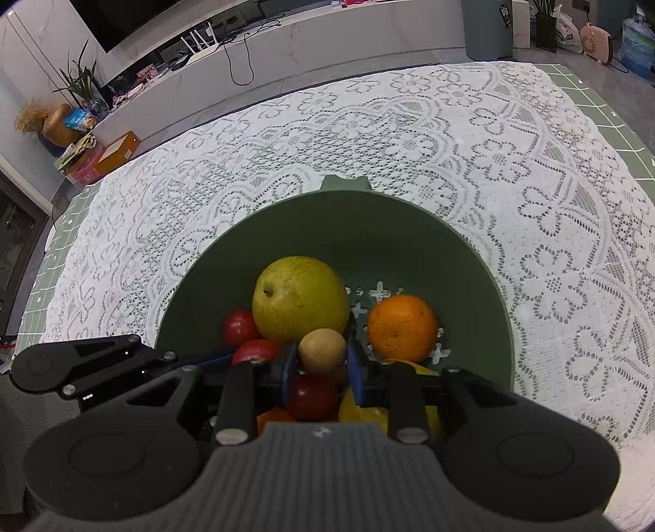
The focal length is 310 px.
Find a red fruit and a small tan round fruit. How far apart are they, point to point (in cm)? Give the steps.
Red fruit: pixel (240, 329), depth ≈ 19.4 cm
Small tan round fruit: pixel (321, 350), depth ≈ 14.0 cm
Gap in the image plane ≈ 5.4 cm
Depth gap = 19.4 - 14.0 = 5.4 cm
Straight-line distance = √(gap in the image plane² + depth gap²) = √(5.4² + 5.4²) = 7.6 cm
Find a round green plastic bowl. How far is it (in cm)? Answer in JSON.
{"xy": [385, 246], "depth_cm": 19.3}
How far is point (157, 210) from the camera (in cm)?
38.7
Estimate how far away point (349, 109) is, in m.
0.363
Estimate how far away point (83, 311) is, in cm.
34.6
